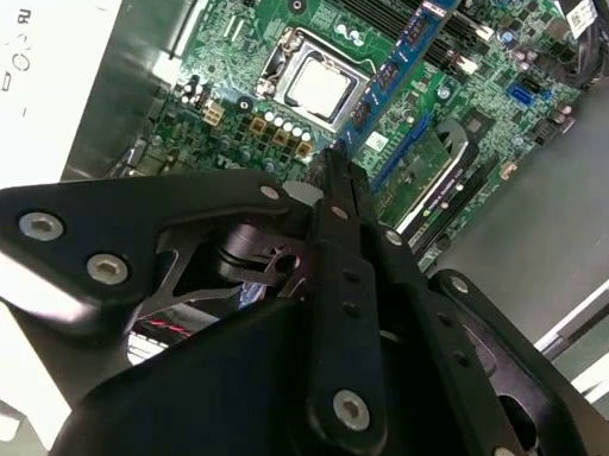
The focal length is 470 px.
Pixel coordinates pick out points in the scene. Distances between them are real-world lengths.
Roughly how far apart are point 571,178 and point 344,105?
5.99 inches

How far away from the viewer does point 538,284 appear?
277mm

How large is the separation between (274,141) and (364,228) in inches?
8.54

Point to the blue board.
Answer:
(412,50)

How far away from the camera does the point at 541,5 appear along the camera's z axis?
0.942 ft

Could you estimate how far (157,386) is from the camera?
64 millimetres

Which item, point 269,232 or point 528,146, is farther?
point 528,146

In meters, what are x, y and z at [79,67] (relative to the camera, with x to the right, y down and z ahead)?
(-0.085, -0.061, 0.175)

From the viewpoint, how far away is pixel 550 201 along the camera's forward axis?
301mm

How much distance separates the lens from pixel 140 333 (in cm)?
23.3

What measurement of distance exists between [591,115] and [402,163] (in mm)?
124

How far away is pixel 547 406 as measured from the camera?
97 mm

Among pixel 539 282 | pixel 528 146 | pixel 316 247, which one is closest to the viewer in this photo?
pixel 316 247

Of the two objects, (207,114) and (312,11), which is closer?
(312,11)

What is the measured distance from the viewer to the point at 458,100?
0.321 metres

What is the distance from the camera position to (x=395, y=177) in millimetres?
325

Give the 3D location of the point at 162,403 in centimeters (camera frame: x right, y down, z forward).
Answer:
(-1.9, 2.3, 6.2)

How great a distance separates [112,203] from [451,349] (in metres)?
0.069
